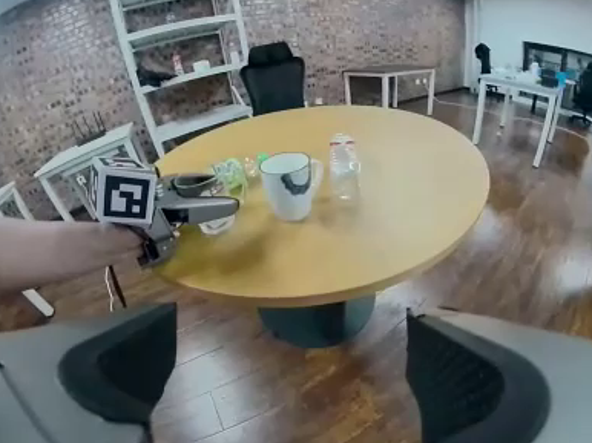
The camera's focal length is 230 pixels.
How wide do my fingers need to spread to hold the white mug? Use a full sentence.
Width-wise, the white mug comes in at 78 millimetres.
How far is the white mug from me, looking through this camera? Use a full sentence.
The distance from the camera to the white mug is 318 millimetres.
